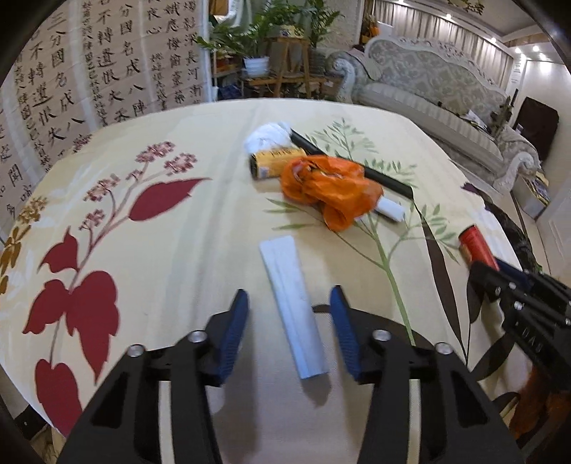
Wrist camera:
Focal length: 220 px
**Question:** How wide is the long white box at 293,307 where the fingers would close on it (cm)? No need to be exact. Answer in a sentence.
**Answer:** Width-wise, the long white box at 293,307 comes in at 2 cm.

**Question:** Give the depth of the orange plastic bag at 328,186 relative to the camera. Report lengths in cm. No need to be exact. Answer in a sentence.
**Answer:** Measured from the camera, the orange plastic bag at 328,186 is 13 cm away.

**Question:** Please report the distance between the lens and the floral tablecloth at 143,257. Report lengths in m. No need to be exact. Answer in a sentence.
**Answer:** Seen from the camera, the floral tablecloth at 143,257 lies at a depth of 0.14 m.

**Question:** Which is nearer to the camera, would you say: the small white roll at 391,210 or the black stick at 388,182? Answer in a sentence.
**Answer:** The small white roll at 391,210 and the black stick at 388,182 differ in depth, and the closer of them is the small white roll.

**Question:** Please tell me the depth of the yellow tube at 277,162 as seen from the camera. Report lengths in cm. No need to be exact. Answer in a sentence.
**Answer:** Looking through the camera, the yellow tube at 277,162 is about 18 cm away.

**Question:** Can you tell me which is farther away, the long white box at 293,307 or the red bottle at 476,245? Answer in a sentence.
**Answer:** Of the long white box at 293,307 and the red bottle at 476,245, the one with the larger depth is the red bottle.

